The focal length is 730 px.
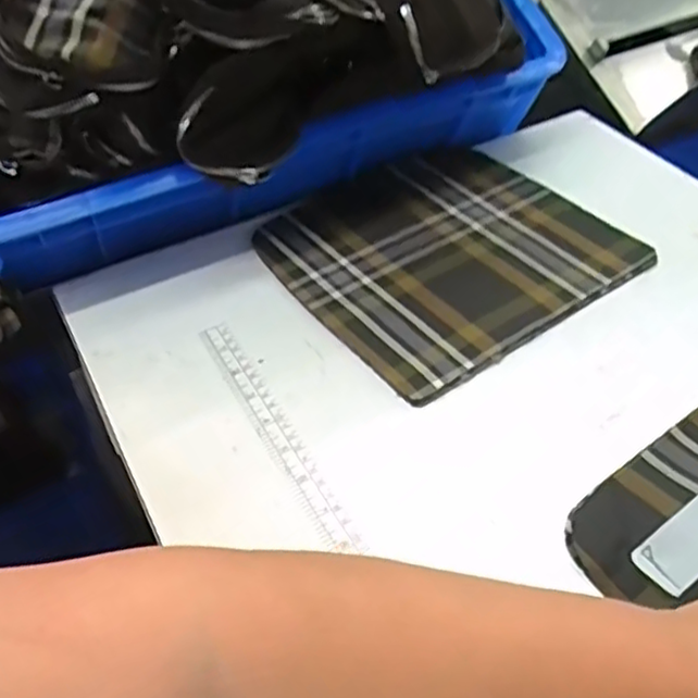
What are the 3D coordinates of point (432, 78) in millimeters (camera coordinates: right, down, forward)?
(63, -203, 552)

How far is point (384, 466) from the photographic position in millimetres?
444

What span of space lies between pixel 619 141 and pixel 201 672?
2.057ft

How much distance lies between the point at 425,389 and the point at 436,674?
9.31 inches

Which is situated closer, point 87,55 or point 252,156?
point 87,55

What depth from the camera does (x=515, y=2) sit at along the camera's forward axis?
2.196 feet

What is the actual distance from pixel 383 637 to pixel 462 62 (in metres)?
0.445

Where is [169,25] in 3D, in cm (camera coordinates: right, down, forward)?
(-12.4, -22.3, 50.7)

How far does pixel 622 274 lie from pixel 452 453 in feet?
0.719

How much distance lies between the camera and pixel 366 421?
0.470 metres

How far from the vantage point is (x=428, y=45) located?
0.536m

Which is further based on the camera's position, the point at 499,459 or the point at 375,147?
the point at 375,147

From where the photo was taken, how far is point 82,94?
1.635 ft

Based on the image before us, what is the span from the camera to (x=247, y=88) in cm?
53.7

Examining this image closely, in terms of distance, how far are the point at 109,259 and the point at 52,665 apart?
43.1cm

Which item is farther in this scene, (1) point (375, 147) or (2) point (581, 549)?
(1) point (375, 147)

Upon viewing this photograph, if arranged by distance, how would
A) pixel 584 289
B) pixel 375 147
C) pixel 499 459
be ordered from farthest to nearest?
1. pixel 375 147
2. pixel 584 289
3. pixel 499 459

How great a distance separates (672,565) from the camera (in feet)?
1.281

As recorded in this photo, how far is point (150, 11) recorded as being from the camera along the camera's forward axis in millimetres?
516

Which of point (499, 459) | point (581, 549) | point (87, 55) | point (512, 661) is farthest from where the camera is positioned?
point (87, 55)

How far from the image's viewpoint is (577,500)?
42.6 centimetres

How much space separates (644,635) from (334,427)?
0.218 meters

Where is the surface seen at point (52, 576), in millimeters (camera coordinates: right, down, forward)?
(-97, 75, 241)
